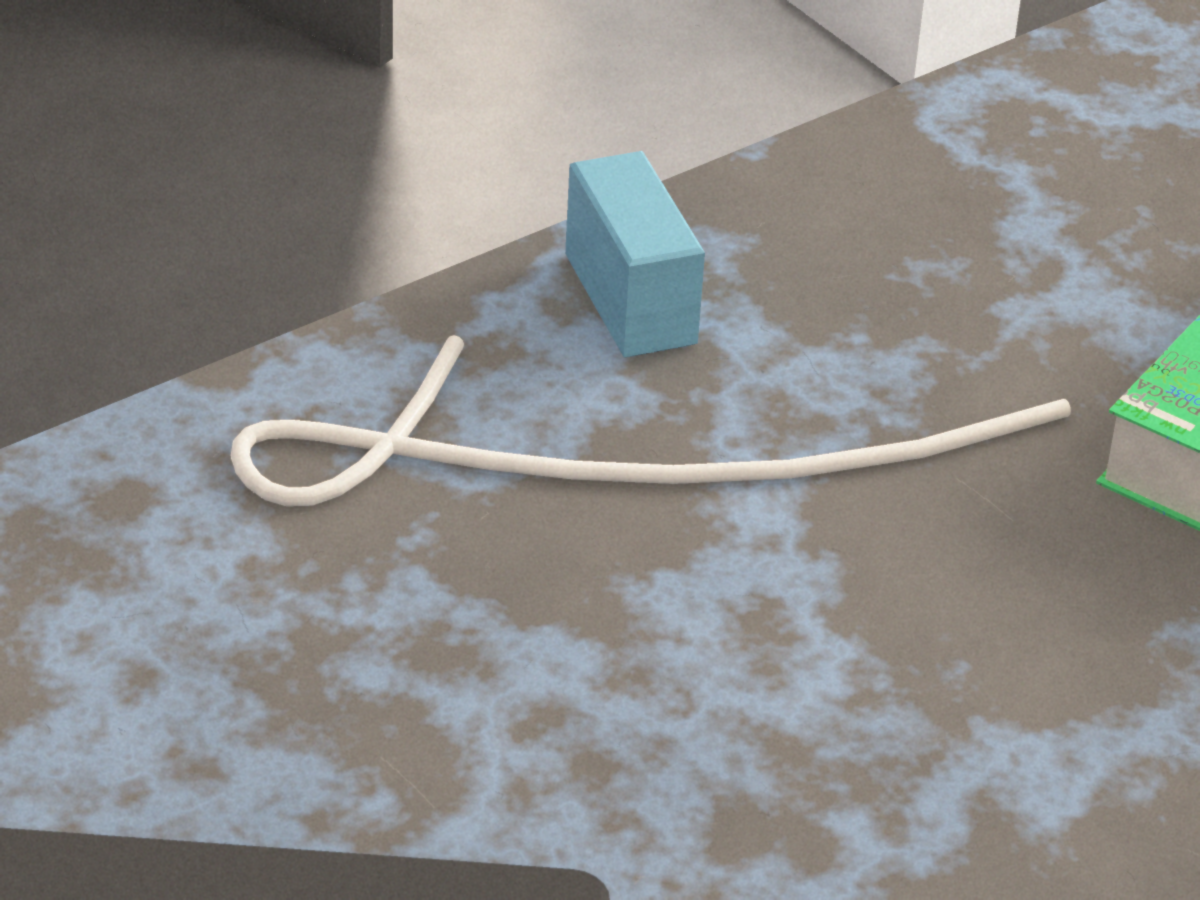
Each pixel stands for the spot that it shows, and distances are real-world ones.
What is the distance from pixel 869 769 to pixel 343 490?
158mm

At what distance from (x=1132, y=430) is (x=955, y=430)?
4.8 centimetres

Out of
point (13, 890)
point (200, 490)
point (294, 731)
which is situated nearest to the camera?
point (13, 890)

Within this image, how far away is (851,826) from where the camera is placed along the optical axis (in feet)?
2.63

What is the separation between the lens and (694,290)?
92.3 centimetres

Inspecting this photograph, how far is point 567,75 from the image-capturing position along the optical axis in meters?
2.43

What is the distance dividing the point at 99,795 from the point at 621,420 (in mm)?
187

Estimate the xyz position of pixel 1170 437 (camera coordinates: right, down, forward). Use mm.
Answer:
(145, -3, 876)

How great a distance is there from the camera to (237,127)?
2.36 meters

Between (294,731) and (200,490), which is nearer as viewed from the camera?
(294,731)

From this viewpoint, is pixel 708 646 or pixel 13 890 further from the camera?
pixel 708 646

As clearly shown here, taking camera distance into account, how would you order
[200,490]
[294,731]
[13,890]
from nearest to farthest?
[13,890], [294,731], [200,490]

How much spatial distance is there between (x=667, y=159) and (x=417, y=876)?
63.64 inches

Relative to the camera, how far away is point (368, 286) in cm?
223.2

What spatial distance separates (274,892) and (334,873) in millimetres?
14

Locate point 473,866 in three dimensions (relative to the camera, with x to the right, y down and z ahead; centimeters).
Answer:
(-2.8, 9.3, 77.0)

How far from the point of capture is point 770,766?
2.675ft

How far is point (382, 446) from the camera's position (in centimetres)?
89.1

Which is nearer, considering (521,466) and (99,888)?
(99,888)

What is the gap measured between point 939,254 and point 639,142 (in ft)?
4.61

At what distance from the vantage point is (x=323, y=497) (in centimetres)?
87.8

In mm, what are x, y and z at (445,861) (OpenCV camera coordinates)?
(-35, 92, 771)

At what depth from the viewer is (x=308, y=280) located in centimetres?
223.4
